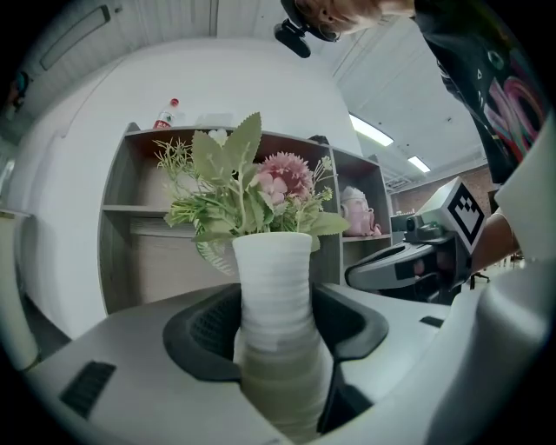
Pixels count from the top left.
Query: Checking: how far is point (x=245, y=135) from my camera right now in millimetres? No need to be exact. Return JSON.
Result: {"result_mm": 82}
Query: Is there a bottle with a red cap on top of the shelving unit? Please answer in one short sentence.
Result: Yes, a bottle with a red cap is on top of the shelving unit.
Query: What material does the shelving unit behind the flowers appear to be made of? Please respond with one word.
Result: Wood
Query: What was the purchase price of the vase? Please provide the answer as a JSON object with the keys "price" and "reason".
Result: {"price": null, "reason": "The purchase price cannot be determined from the photo."}
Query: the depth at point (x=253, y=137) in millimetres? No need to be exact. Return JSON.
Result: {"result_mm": 84}
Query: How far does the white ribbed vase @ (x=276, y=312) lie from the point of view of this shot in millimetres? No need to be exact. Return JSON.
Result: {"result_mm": 64}
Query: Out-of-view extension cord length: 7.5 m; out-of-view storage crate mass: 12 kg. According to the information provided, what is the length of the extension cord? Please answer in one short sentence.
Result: The extension cord is 7.5 m long.
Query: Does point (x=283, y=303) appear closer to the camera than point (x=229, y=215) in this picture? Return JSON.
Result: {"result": true}
